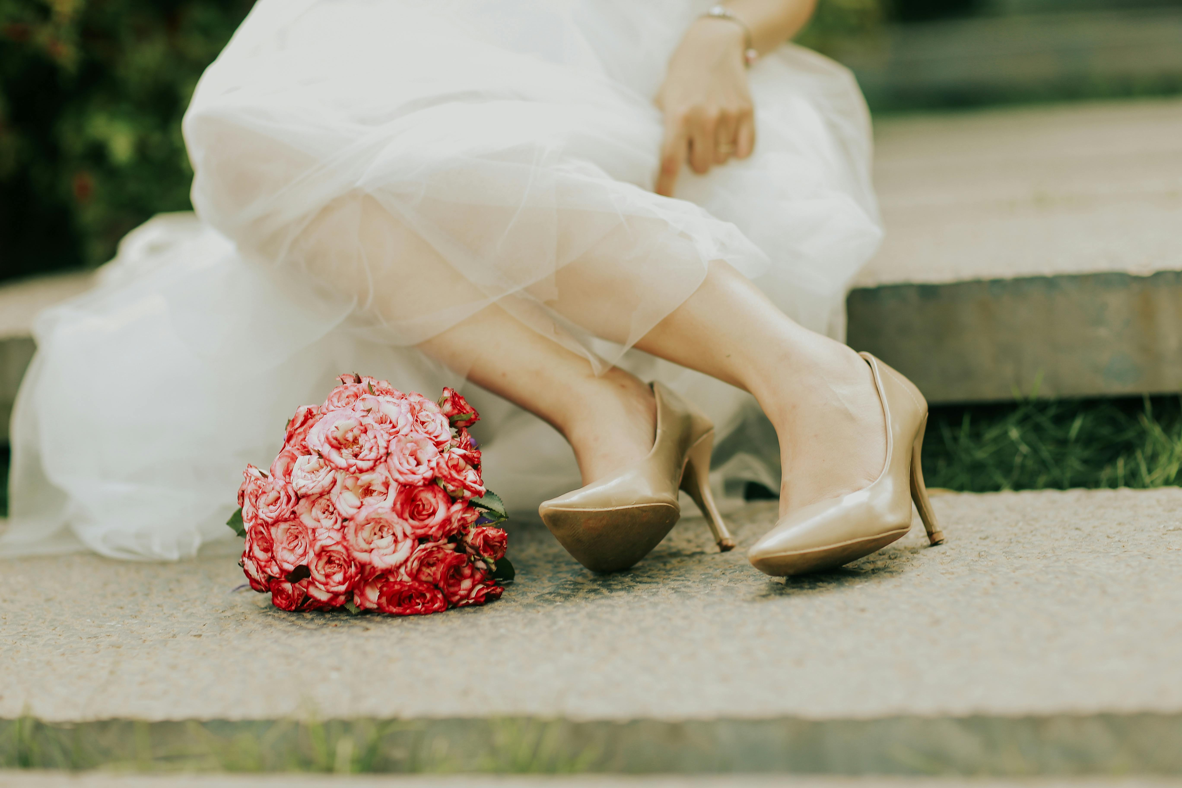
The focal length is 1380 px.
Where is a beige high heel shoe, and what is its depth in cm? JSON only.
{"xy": [863, 507], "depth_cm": 106.2}
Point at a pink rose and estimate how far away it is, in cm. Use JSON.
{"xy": [349, 441], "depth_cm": 111.6}
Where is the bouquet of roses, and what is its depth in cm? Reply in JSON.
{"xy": [374, 507], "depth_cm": 109.1}
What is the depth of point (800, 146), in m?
1.394
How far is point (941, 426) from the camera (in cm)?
145.4
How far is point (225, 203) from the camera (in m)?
1.286
